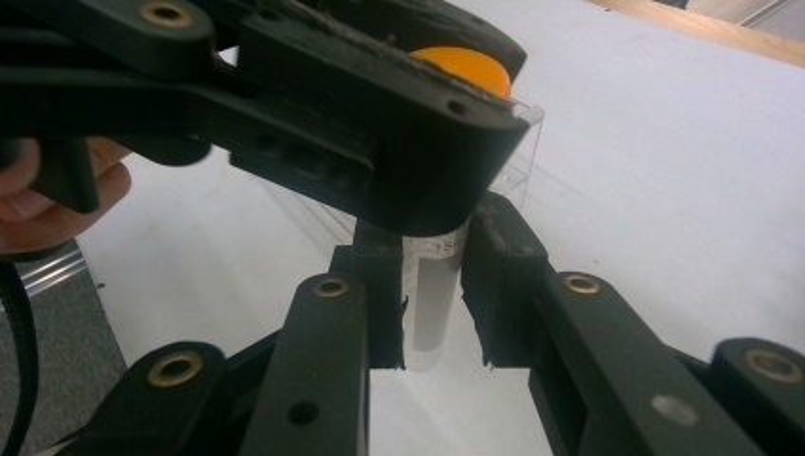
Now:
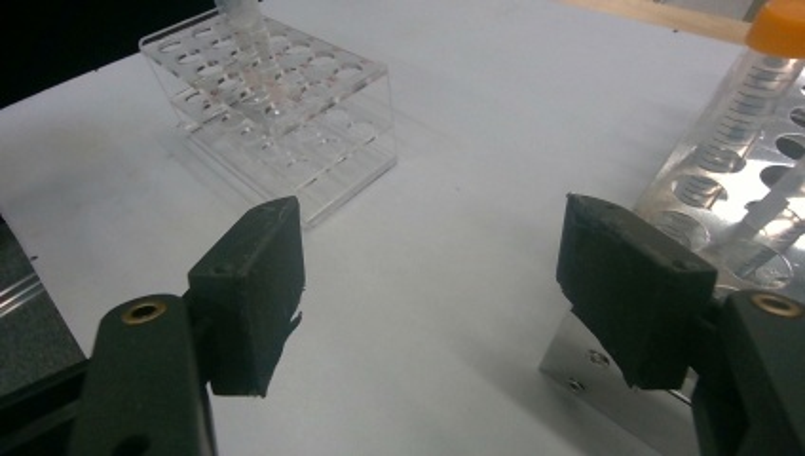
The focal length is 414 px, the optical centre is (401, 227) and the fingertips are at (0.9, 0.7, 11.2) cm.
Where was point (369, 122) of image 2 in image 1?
[504, 175]
